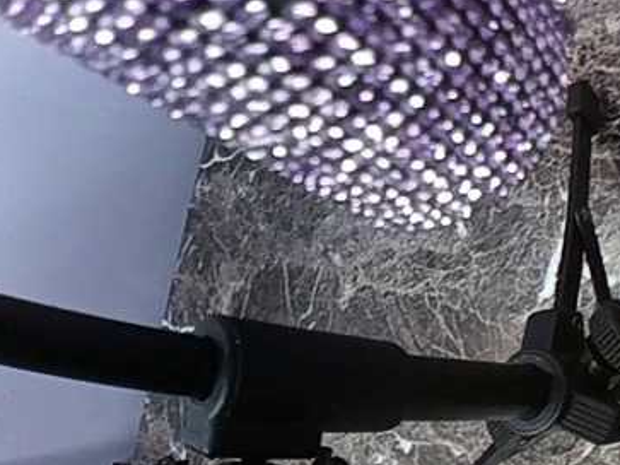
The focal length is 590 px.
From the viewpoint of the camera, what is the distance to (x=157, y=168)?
60.3 cm

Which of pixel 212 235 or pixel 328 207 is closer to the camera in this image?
pixel 328 207

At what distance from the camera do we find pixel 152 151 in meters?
0.60

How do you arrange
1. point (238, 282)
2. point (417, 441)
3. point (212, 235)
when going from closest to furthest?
point (417, 441) → point (238, 282) → point (212, 235)

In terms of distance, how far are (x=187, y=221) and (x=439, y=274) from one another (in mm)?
352

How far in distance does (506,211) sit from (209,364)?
0.618 ft

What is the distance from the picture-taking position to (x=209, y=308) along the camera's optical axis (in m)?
0.48

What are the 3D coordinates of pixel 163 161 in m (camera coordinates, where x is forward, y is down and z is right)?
(0.606, -0.075, -0.156)

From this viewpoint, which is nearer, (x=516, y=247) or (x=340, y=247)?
(x=516, y=247)

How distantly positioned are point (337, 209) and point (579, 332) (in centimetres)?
21.2

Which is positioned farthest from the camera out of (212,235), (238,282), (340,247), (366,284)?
(212,235)

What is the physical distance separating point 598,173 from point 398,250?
0.386 feet

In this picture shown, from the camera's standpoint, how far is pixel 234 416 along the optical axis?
0.09m

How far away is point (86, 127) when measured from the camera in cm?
56.1

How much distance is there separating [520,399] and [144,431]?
1.626ft

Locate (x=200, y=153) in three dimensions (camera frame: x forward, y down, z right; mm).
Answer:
(627, -86, -119)

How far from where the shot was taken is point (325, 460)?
92 mm

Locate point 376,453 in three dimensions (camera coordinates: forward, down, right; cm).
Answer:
(27.9, 11.0, 3.5)

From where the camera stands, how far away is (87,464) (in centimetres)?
58.9

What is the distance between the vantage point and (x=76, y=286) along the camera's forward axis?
22.40 inches

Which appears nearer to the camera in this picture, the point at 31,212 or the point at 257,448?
the point at 257,448

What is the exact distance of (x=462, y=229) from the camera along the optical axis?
26.5cm

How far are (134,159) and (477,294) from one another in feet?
1.44
